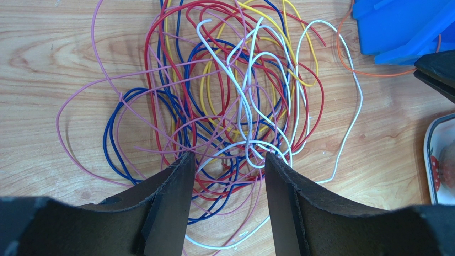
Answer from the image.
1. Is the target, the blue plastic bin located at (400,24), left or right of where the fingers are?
right
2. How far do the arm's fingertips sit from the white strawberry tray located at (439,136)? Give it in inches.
13.3
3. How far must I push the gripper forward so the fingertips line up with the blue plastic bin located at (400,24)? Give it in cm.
14.4
